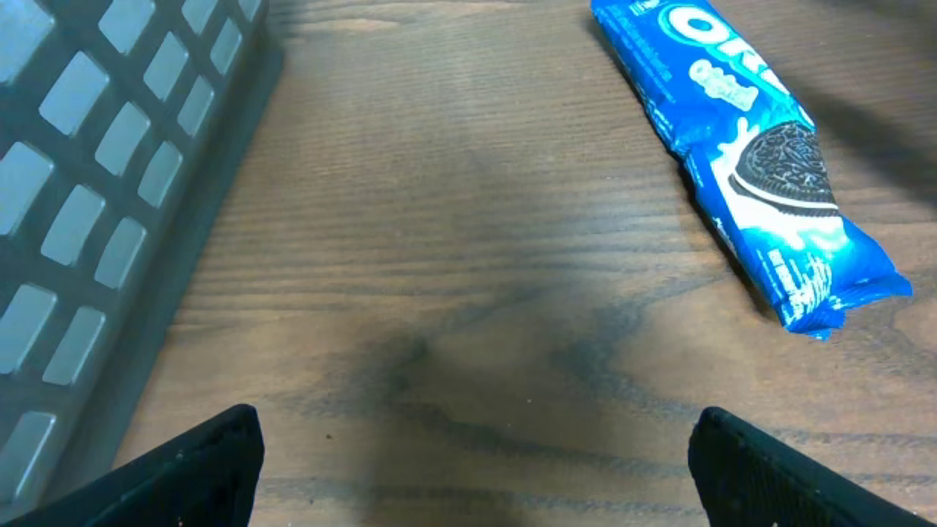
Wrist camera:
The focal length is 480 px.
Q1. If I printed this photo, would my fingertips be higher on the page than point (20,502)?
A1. yes

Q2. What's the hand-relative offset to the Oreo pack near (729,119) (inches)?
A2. right 4.2, up 1.6 and forward 5.2

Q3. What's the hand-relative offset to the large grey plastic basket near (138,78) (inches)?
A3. left 4.7, up 2.3 and forward 4.3

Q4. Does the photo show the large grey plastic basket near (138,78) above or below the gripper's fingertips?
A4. above

